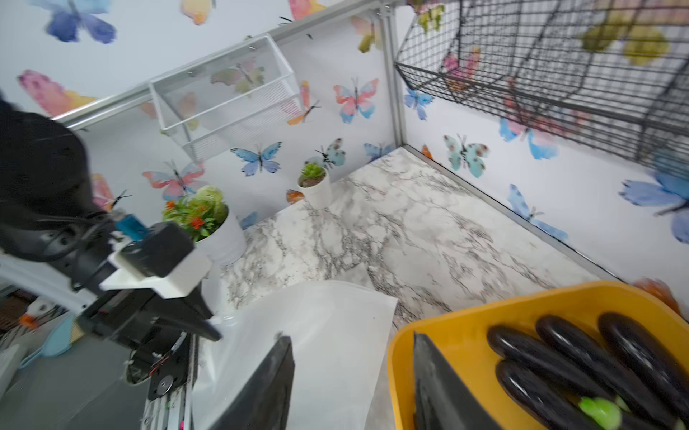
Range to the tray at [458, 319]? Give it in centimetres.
approx. 35.1 centimetres
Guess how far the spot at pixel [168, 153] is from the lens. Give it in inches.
approx. 24.1 inches
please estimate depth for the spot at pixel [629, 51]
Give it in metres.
approx. 0.275 metres
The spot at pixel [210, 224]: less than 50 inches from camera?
yes
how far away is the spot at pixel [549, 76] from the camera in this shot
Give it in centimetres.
approx. 35.0 centimetres
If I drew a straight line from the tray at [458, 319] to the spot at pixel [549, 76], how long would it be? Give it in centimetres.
approx. 35.6 centimetres
